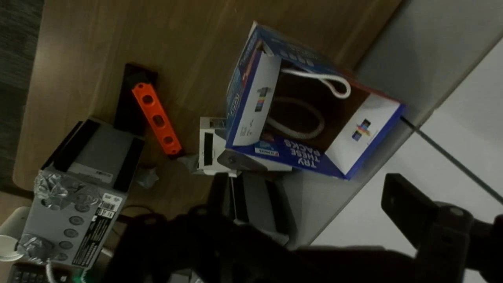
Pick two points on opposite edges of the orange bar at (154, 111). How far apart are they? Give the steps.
Real size ~ 19.1 cm
Endpoints: (139, 83), (177, 153)
Size in pixels = sqrt((177 - 139)**2 + (153 - 83)**2) = 80 px
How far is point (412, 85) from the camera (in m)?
0.52
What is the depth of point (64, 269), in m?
0.90
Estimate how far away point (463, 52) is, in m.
0.45
